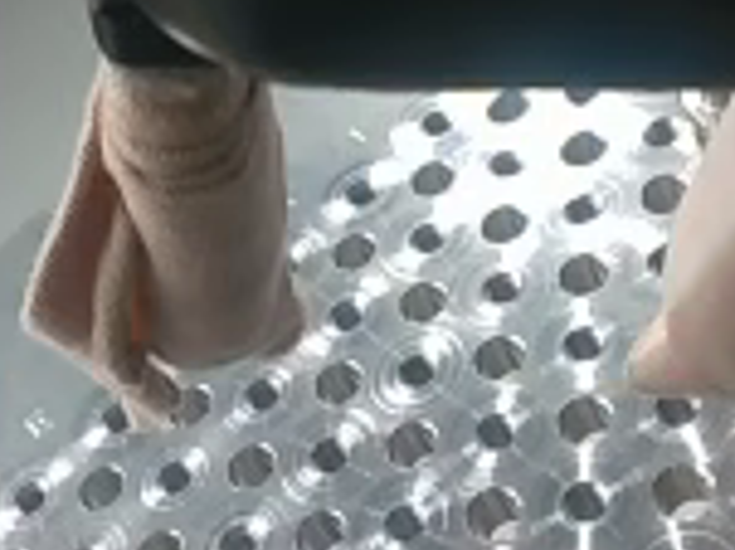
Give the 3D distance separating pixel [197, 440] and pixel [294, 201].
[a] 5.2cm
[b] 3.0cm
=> [a]
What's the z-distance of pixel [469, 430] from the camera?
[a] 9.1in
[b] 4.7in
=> [a]
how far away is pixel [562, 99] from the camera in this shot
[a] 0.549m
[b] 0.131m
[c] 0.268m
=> [c]
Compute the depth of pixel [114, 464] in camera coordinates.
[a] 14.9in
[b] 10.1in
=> [b]
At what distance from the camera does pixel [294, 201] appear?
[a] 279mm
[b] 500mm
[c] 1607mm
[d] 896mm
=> [a]
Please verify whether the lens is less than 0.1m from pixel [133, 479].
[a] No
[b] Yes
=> [a]
